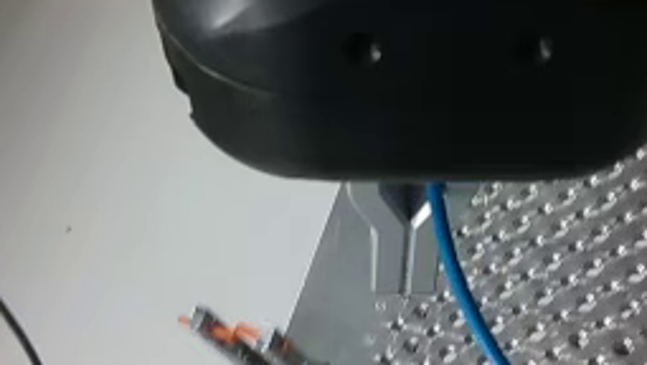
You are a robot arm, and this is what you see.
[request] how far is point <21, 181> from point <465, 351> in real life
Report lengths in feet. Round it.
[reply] 5 ft
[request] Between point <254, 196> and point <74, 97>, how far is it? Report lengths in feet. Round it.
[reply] 2 ft
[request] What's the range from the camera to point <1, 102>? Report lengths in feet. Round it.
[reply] 6 ft
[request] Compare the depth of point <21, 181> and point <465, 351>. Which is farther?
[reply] point <21, 181>
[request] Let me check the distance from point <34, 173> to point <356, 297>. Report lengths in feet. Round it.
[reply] 5 ft
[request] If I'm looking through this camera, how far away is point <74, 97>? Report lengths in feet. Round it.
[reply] 6 ft
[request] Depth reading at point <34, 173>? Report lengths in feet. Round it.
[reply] 5 ft
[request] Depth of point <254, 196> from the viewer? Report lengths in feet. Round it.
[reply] 5 ft
